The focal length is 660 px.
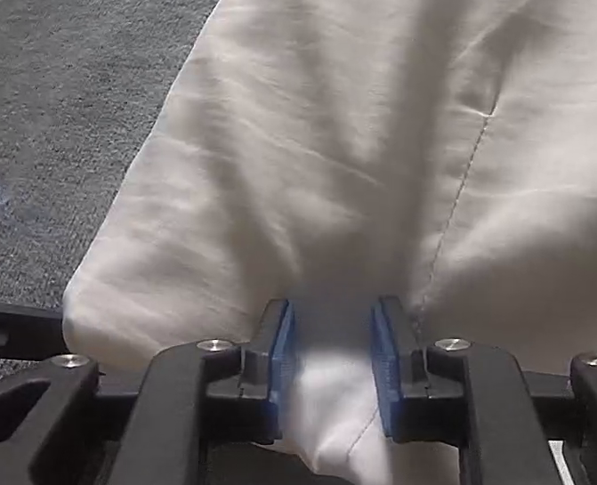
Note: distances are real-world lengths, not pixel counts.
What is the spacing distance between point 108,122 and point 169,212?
0.315ft

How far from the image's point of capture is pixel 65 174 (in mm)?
226

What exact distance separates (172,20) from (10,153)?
0.270 ft

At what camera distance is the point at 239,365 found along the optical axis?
9.9 centimetres

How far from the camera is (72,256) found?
0.679 feet

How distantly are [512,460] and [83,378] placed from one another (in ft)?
0.170

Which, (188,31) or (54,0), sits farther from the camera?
(54,0)

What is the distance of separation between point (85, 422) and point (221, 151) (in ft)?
0.279

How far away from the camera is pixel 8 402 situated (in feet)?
0.254

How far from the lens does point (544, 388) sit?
3.28 inches

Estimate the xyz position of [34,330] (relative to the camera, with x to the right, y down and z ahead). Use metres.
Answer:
(-0.064, 0.022, 0.153)

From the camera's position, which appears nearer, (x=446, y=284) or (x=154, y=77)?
(x=446, y=284)

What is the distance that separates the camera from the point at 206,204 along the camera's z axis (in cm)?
14.9

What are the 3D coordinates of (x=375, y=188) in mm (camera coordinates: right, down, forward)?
(16, -11, 140)

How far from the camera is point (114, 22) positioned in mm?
263

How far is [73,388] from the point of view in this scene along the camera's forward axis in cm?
7.9

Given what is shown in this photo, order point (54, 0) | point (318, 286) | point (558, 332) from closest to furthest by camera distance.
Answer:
point (558, 332)
point (318, 286)
point (54, 0)

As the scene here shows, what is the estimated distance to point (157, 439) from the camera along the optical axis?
7.1 centimetres

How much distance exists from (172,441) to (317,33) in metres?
0.118

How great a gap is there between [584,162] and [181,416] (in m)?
0.091

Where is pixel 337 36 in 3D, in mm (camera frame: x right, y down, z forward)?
(9, -50, 159)

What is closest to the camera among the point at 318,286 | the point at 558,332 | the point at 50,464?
the point at 50,464

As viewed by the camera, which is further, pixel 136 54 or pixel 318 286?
pixel 136 54
